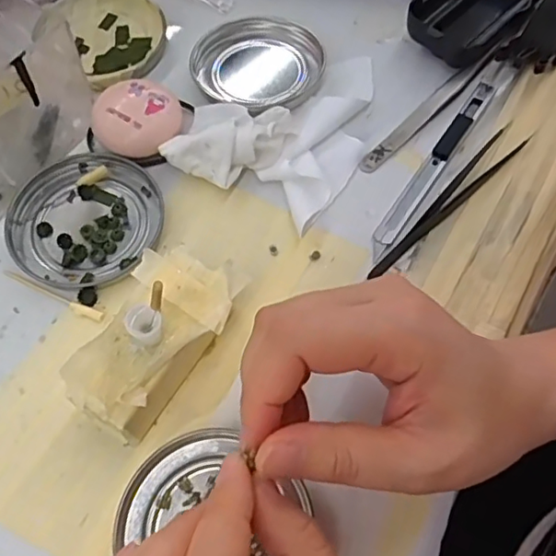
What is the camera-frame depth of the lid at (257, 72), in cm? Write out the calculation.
Edges: (189, 66), (324, 66)
Real size across the line of sight ≈ 8.2 cm
Size in pixels = 324 − 189 = 135 px
Focal length ≈ 580 px
Depth = focal length × real size ÷ size in pixels = 580 × 8.2 ÷ 135 = 35.2 cm
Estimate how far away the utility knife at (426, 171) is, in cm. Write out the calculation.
Edges: (490, 84), (373, 255)
Real size across the line of sight ≈ 11.6 cm
Size in pixels = √((490 − 373)² + (255 − 84)²) = 207 px
Depth = focal length × real size ÷ size in pixels = 580 × 11.6 ÷ 207 = 32.5 cm
